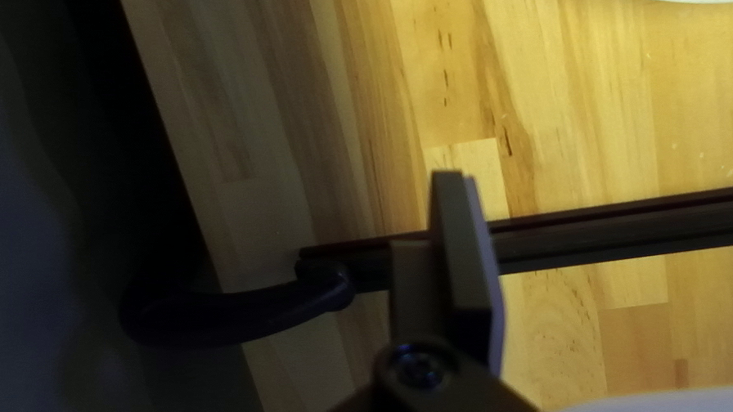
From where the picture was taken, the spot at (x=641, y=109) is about 39.3 cm away.
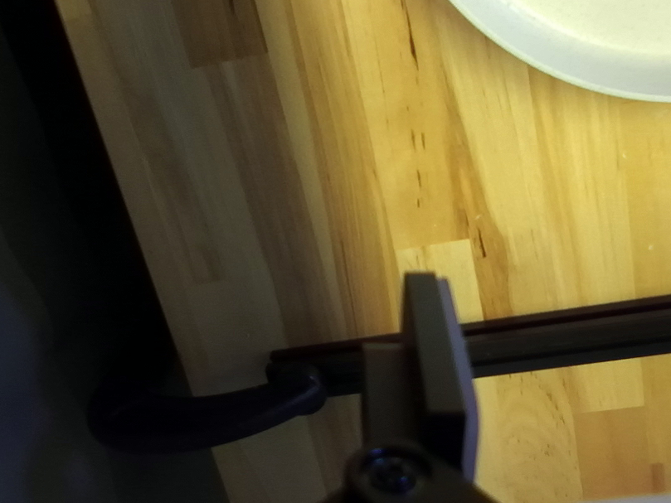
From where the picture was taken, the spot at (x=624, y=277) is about 40.7 cm away.
